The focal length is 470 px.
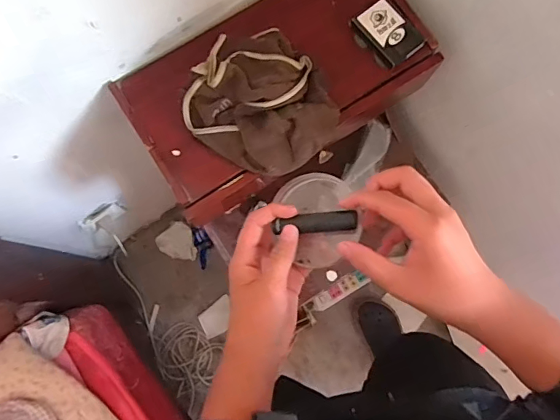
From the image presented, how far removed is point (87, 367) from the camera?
2.791 ft

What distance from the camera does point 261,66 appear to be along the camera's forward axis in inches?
23.46

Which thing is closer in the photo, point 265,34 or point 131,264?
point 265,34

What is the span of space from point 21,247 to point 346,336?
2.607 ft

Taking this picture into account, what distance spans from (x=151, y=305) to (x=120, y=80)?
0.79m

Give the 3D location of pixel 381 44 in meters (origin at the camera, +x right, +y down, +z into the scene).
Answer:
(0.139, -0.226, 0.642)

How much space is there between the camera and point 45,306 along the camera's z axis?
863mm

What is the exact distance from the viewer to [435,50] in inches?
25.75

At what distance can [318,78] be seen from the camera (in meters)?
0.62

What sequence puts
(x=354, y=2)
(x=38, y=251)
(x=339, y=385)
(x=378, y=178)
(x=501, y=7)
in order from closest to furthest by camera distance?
1. (x=378, y=178)
2. (x=501, y=7)
3. (x=354, y=2)
4. (x=38, y=251)
5. (x=339, y=385)

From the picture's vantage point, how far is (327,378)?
1.23 metres

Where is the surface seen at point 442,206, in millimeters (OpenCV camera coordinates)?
(130, -3, 377)

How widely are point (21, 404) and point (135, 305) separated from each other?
1.511 ft

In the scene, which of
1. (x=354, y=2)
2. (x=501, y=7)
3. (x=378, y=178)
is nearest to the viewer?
(x=378, y=178)

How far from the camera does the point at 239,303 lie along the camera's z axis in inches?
16.10

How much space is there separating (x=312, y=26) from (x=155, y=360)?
3.074ft

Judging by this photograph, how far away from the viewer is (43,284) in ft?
3.00

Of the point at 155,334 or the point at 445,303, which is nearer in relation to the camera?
the point at 445,303

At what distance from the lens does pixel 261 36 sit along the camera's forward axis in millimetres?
637

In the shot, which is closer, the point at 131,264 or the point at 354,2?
the point at 354,2

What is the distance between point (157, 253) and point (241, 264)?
0.92 meters

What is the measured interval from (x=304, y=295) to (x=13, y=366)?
0.51m

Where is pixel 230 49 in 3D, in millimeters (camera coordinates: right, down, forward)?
(-66, -215, 628)
